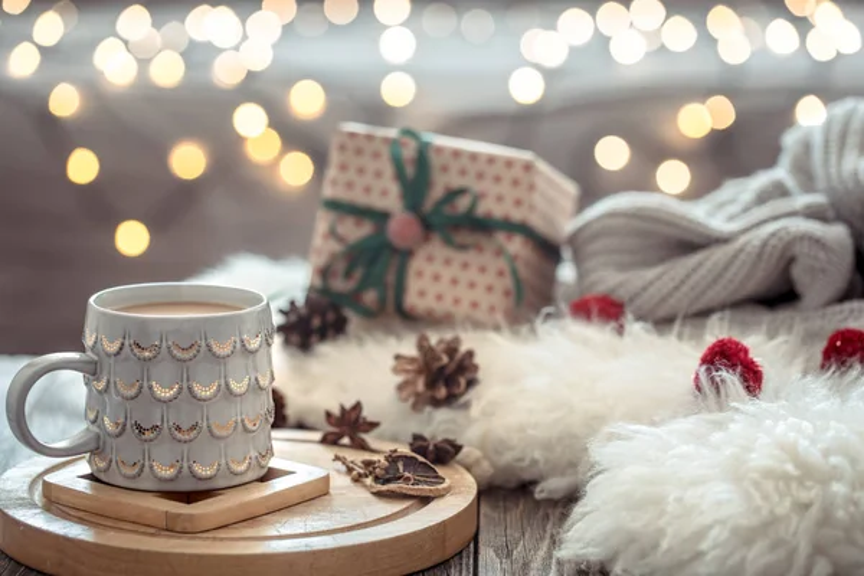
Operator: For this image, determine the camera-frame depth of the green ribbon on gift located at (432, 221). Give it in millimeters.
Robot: 1151 millimeters
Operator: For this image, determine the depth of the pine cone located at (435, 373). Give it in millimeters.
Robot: 975 millimeters
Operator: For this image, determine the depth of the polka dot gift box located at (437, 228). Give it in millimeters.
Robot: 1153 millimeters
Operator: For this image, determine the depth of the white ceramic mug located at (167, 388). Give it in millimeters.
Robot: 810 millimeters
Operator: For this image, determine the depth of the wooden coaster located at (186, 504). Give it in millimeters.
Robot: 804 millimeters
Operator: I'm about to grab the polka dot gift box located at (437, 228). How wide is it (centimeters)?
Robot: 16.2 centimeters
